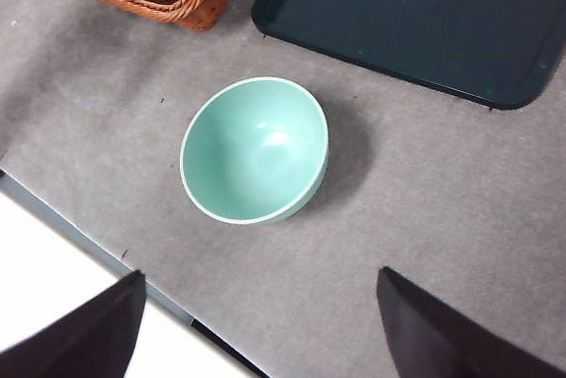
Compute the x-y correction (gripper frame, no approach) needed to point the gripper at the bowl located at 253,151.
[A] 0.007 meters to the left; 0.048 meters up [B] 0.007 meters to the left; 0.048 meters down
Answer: B
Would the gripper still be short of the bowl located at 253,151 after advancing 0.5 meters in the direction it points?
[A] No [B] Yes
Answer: A
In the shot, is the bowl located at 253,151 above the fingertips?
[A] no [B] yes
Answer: B
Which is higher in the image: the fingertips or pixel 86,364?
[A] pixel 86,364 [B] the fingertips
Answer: B
